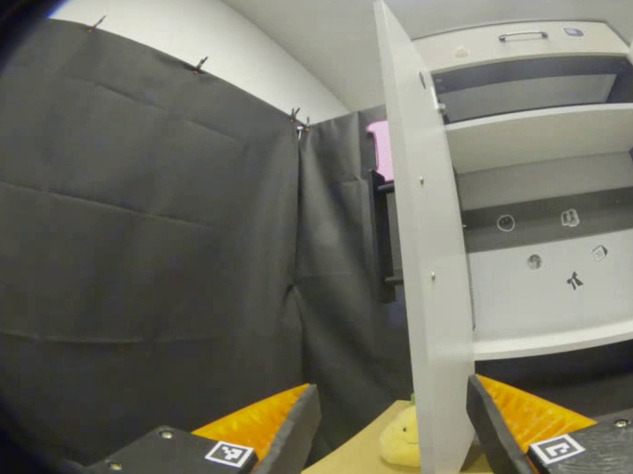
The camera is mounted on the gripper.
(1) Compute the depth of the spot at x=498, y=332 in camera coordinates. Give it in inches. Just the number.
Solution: 25.1
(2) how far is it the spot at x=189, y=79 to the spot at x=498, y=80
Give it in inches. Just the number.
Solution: 58.8
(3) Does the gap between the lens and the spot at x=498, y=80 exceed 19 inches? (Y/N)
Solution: Y.
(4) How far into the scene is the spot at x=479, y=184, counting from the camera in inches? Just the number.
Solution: 30.1
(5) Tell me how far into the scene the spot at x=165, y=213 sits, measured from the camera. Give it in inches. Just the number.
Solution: 45.3
